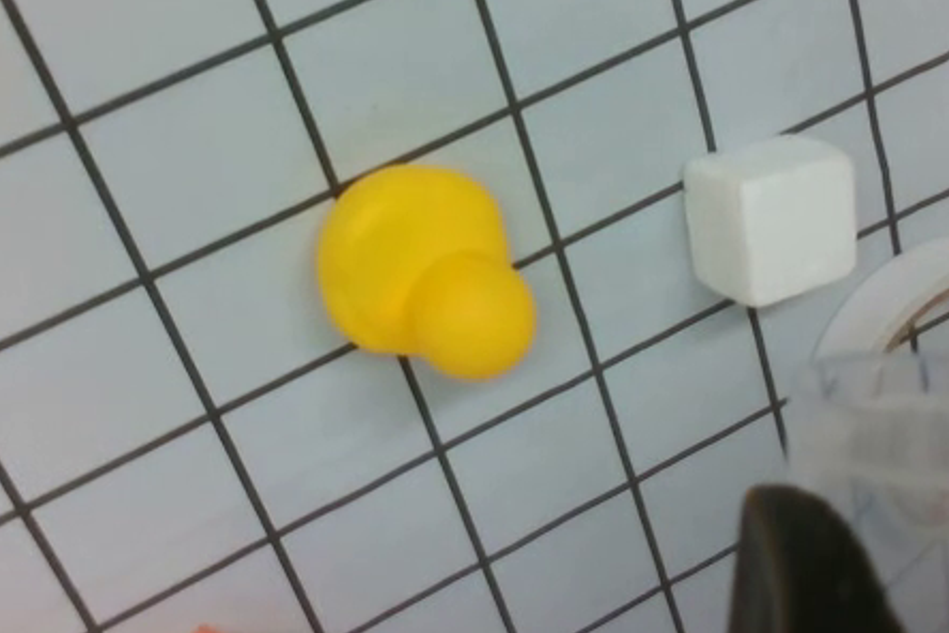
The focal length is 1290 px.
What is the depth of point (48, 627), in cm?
38.8
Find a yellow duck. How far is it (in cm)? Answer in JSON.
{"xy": [422, 281], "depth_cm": 35.7}
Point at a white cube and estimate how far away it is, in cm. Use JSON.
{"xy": [768, 204], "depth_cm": 40.4}
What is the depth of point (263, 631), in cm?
41.8
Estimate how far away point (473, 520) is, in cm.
43.6
